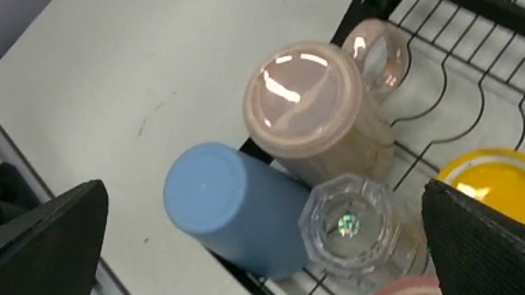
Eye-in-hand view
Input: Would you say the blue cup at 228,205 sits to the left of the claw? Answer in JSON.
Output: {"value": true}
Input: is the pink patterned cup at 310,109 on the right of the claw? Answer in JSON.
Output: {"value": true}
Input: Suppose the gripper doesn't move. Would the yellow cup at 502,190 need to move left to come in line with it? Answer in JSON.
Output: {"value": true}
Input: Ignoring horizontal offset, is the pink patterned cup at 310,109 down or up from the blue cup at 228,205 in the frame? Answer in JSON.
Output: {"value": "up"}
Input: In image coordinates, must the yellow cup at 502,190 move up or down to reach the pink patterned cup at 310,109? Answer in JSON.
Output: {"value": "up"}
